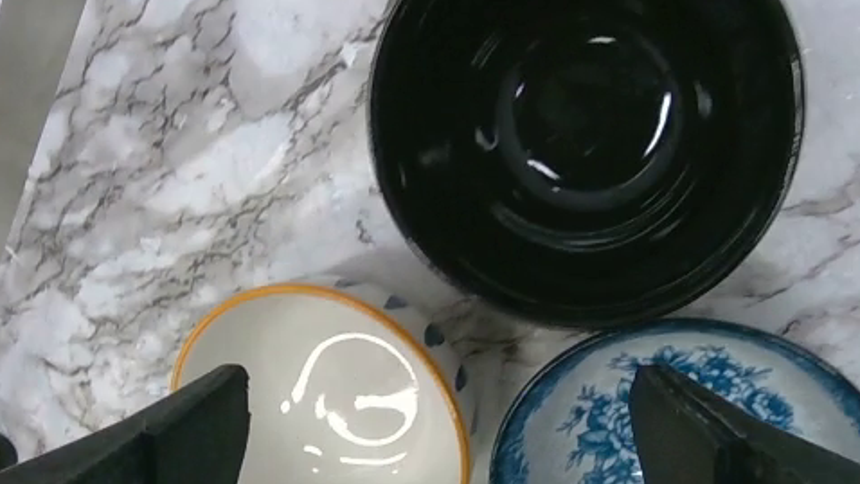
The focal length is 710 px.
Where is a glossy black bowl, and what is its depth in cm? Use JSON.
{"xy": [587, 83], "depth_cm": 22.4}
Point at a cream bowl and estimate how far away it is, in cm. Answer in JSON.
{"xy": [355, 470], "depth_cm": 28.8}
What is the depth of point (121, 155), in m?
0.291
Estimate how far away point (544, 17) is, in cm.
21.6
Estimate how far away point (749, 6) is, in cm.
16.5
